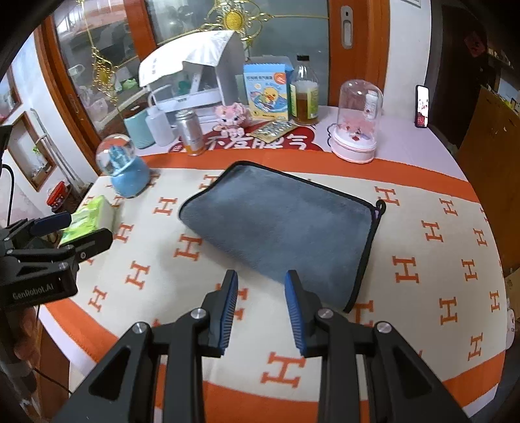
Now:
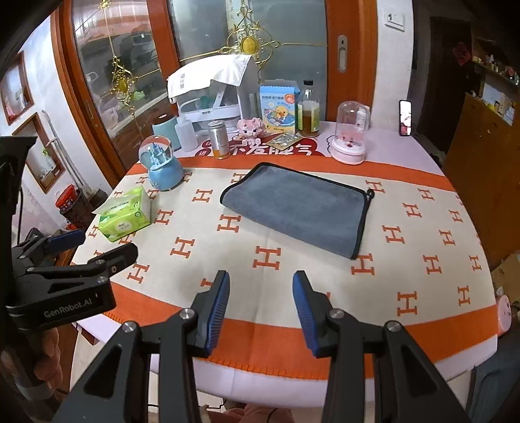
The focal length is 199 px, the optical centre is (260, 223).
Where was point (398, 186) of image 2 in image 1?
[416, 195]
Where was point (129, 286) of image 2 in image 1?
[90, 313]
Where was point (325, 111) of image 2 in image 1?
[327, 95]
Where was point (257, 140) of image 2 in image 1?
[240, 130]
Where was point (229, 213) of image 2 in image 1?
[189, 233]
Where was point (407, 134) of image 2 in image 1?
[424, 126]
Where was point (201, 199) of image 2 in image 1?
[163, 211]
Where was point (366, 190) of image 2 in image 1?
[374, 203]
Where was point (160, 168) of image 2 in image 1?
[120, 173]
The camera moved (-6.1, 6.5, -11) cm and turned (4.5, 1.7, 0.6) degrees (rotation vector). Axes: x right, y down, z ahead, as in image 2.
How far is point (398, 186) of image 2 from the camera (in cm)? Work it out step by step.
In image 1: (416, 195)
Lens distortion: too large to triangulate
Depth ≈ 44.0 cm
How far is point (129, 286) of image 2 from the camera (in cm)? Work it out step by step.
In image 1: (90, 313)
Lens distortion: too large to triangulate
Depth ≈ 33.4 cm
